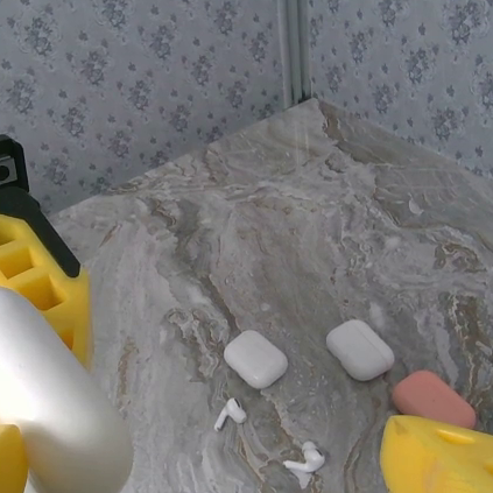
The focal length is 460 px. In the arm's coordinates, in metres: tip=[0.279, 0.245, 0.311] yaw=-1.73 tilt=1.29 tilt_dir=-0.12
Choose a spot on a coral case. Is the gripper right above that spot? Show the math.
Coral case: pixel (434, 400)
Going straight down, the gripper lands: below the image
Error right in the image ≈ 0.148 m
Error up in the image ≈ 0.153 m
Image right, in the arm's axes = (cos(yaw), sin(yaw)) = (cos(-1.73), sin(-1.73)) = (-0.159, -0.987)
Image up, in the arm's axes = (-sin(yaw), cos(yaw)) = (0.987, -0.159)
Move = error right * image right + error up * image up = 0.148 * (-0.159, -0.987) + 0.153 * (0.987, -0.159) = (0.127, -0.170) m
Goal = tip + move = (0.279, 0.245) + (0.127, -0.170) = (0.406, 0.075) m
Distance to move = sqrt(0.127^2 + (-0.170)^2) = 0.212 m
Lined up (within 0.02 m)? 0.212 >= 0.02, so no
